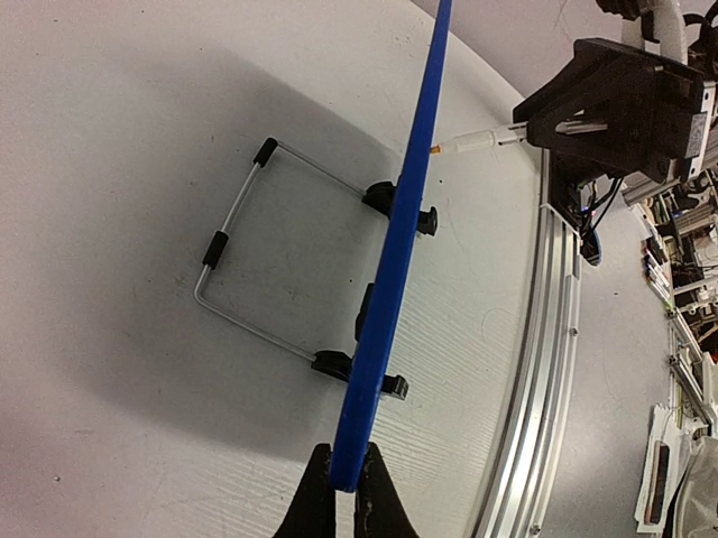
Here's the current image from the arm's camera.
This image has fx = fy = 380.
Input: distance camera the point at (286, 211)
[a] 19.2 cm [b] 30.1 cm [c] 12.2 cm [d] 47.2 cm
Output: [b]
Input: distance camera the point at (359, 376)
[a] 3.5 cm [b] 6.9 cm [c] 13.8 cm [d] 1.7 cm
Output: [b]
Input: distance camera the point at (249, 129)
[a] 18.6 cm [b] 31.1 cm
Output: [b]
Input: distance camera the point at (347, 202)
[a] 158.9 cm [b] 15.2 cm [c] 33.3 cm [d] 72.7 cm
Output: [c]
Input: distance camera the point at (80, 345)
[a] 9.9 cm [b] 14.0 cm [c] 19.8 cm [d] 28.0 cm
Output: [c]
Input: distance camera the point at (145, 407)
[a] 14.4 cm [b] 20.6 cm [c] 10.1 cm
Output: [b]
